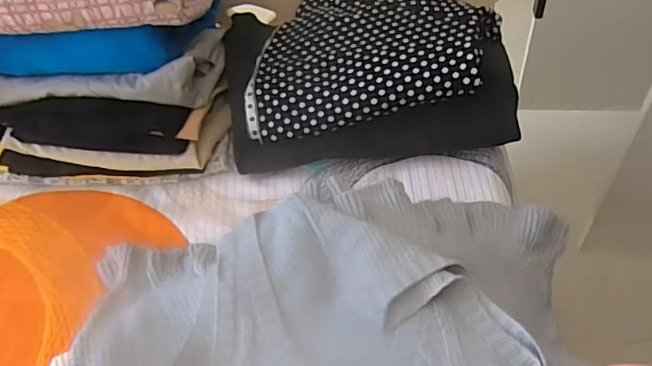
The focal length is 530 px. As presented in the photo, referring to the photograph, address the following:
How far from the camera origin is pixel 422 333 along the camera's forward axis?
47.1 centimetres

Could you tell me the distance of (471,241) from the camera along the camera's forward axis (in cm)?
59.1

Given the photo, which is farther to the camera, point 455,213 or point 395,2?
point 395,2

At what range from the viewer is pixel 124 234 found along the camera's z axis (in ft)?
2.220

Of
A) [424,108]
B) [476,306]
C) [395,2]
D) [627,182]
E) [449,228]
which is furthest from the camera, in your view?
[627,182]

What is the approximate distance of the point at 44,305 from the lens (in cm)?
63.1

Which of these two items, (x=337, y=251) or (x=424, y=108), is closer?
(x=337, y=251)

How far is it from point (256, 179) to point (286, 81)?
13.6 cm

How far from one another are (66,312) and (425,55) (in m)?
0.517

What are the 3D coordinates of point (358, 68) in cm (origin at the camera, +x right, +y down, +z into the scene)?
(4.1, -14.5, 66.0)

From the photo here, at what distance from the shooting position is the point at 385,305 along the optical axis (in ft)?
1.570

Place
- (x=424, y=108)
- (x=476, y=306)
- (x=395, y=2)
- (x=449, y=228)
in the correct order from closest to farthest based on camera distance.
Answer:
1. (x=476, y=306)
2. (x=449, y=228)
3. (x=424, y=108)
4. (x=395, y=2)

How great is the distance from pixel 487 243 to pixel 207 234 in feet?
1.117

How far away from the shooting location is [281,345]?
19.52 inches

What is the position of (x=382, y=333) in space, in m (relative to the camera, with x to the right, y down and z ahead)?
(0.051, 0.135, 0.474)

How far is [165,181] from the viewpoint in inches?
29.02

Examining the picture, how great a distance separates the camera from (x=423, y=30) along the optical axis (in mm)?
670

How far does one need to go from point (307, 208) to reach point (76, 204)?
0.342 m

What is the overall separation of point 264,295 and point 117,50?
0.350m

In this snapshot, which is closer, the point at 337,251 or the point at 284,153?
the point at 337,251

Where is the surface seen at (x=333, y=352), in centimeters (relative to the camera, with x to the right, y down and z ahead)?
(0.8, 15.1, 47.6)

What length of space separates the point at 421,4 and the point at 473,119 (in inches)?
7.01

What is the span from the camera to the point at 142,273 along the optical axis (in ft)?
2.007
